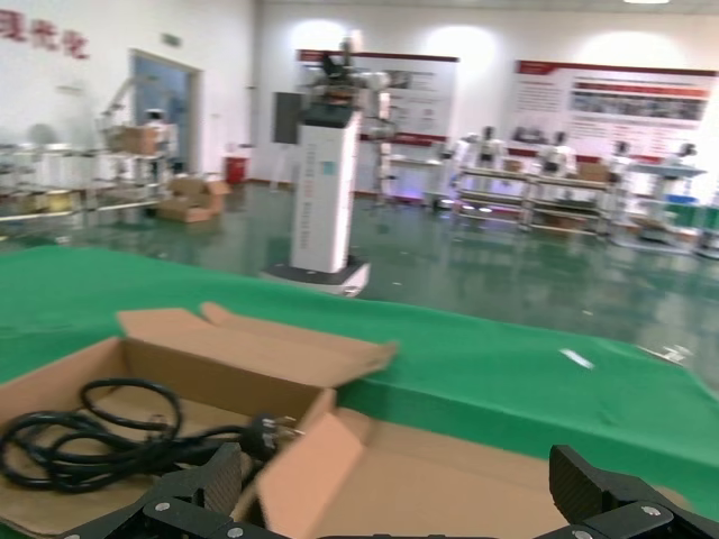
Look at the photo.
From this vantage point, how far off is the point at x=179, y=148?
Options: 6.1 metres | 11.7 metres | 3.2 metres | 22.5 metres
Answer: 6.1 metres
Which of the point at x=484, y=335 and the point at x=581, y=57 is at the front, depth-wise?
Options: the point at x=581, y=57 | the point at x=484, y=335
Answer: the point at x=484, y=335
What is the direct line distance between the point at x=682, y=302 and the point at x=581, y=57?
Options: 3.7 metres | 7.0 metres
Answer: 3.7 metres
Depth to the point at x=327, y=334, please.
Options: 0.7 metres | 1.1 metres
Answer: 0.7 metres
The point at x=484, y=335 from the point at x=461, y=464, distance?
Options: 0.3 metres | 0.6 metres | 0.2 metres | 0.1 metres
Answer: 0.3 metres
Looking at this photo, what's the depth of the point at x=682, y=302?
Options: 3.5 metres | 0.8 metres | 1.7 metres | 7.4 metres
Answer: 3.5 metres
